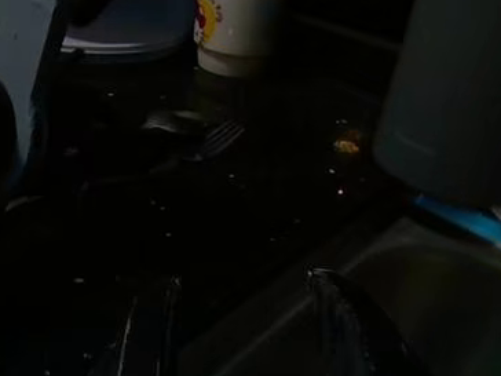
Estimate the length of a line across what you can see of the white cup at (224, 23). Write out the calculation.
Real size ≈ 7.8 cm
Edge pixels: (196, 20), (277, 31)
Size in the image = √((277 − 196)² + (31 − 20)²) = 82 px
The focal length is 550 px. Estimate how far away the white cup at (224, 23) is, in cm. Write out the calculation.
Distance from the camera = focal length × real size / size in the image = 550 × 7.8 / 82 = 52.3 cm
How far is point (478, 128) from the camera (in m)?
0.358
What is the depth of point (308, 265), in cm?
33.5
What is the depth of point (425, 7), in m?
0.358
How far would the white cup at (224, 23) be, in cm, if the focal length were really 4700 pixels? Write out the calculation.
Distance from the camera = focal length × real size / size in the image = 4700 × 7.8 / 82 = 447.1 cm
